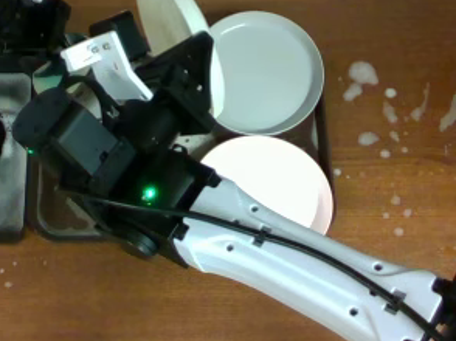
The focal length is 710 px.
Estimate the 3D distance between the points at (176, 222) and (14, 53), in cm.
38.9
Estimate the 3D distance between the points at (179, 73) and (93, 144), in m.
0.11
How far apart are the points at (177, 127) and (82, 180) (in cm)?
10.7
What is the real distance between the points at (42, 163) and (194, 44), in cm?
19.8
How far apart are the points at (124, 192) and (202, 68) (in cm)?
16.2
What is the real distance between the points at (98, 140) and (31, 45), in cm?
28.4
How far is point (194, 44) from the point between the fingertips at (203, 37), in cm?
2.1
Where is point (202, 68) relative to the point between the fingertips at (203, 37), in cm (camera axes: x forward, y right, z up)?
-1.8, -0.3, -3.2
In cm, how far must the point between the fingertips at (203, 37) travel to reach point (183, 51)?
4.1
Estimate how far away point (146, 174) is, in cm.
55.0
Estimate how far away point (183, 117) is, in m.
0.62
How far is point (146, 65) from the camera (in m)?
0.65
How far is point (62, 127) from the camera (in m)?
0.53
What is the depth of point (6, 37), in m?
0.79
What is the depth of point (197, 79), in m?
0.67
